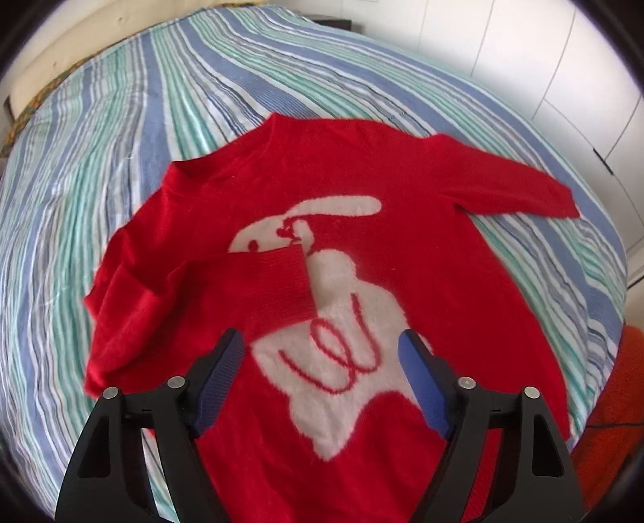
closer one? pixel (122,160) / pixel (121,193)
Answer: I'd say pixel (121,193).
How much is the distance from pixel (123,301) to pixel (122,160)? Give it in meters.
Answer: That's roughly 0.247 m.
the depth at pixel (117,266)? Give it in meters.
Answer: Somewhere near 0.179 m.
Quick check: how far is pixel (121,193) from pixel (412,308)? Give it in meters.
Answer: ~0.341 m
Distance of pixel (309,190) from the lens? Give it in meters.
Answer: Around 0.222 m.
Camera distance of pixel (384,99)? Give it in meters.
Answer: It's roughly 0.310 m from the lens.
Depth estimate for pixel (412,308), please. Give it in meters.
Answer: Maybe 0.173 m.
